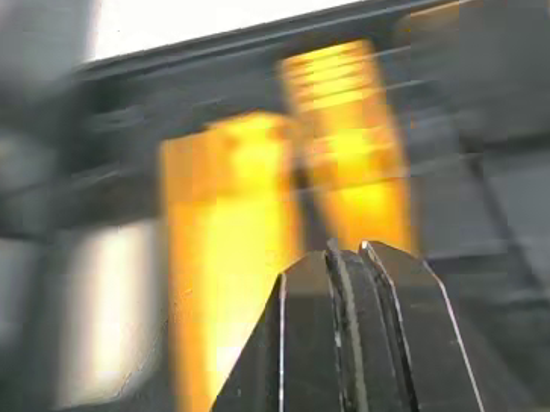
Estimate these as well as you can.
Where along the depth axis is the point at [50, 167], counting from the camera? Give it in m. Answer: 0.207m
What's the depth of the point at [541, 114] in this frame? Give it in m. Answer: 0.179m
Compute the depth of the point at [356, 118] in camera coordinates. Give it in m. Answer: 0.201m
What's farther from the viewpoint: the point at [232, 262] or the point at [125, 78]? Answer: The point at [125, 78]
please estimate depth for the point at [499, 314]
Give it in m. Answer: 0.142m
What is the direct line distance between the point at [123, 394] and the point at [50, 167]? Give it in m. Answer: 0.089m
